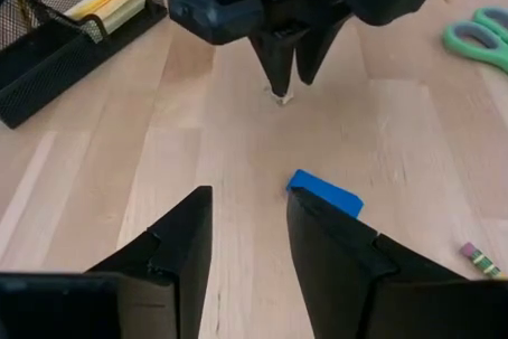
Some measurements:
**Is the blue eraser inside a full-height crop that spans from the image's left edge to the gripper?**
no

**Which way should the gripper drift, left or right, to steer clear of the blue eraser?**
left

